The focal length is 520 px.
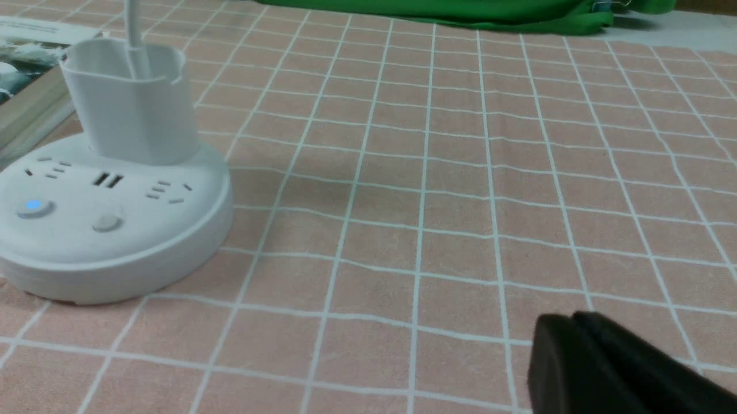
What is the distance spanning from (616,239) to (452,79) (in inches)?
8.90

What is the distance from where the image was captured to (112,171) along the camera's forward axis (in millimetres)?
305

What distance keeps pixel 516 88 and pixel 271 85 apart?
0.733 feet

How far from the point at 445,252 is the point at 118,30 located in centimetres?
41.3

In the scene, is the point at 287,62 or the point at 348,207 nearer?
the point at 348,207

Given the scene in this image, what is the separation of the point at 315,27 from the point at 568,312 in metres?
0.408

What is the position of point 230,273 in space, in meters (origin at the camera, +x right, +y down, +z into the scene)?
(-0.077, 0.034, 0.290)

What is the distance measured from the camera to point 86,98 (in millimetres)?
287

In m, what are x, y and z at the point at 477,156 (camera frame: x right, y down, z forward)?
(0.083, -0.042, 0.395)

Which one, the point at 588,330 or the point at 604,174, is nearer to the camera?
the point at 588,330

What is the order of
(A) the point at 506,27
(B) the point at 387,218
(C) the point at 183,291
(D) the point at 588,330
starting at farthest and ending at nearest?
(A) the point at 506,27
(B) the point at 387,218
(C) the point at 183,291
(D) the point at 588,330

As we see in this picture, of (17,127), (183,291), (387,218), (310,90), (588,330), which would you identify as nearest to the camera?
(588,330)

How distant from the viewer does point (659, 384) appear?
89 millimetres

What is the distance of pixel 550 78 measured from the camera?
0.505 m

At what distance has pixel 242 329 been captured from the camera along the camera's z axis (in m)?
0.262

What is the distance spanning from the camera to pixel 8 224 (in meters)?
0.268

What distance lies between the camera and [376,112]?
1.421 feet

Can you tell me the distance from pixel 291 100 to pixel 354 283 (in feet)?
0.680

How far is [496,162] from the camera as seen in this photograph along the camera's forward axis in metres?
0.390

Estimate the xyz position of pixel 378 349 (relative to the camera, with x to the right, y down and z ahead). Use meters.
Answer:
(0.005, 0.068, 0.259)

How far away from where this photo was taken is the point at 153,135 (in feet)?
0.982

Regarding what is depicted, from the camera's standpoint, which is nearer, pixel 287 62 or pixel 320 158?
pixel 320 158
